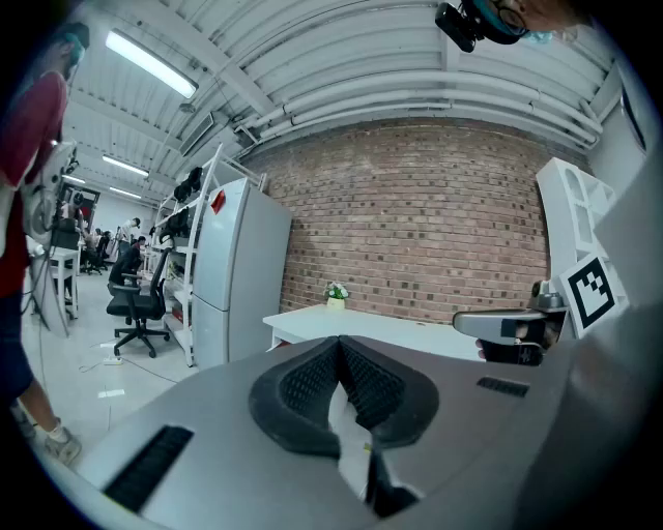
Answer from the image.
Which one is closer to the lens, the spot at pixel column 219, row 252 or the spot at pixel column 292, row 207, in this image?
the spot at pixel column 219, row 252
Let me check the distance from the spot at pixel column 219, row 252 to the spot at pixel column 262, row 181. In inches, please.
42.4 inches
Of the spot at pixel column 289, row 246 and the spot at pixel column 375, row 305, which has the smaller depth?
the spot at pixel column 375, row 305
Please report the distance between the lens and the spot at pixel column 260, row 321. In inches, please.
43.0 inches
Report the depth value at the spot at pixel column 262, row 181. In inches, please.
60.6 inches
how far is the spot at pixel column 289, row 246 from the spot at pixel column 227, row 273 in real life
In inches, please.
25.6 inches
